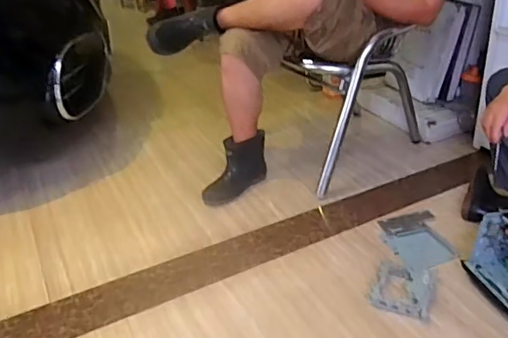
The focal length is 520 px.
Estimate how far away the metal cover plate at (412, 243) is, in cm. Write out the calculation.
Edges: (378, 221), (456, 256)
Real size: about 24.4 cm
Apparent size = sqrt((456 - 378)^2 + (256 - 221)^2) = 85 px
Distance from the camera = focal length * real size / apparent size = 520 * 24.4 / 85 = 149.3 cm
